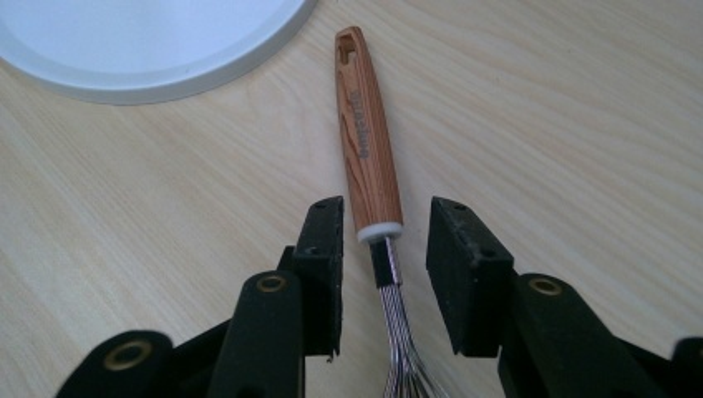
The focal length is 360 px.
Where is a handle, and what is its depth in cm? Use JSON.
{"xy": [373, 196], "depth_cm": 15.7}
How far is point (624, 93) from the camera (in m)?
0.199
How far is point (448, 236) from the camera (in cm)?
8.4
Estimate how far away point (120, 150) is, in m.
0.185
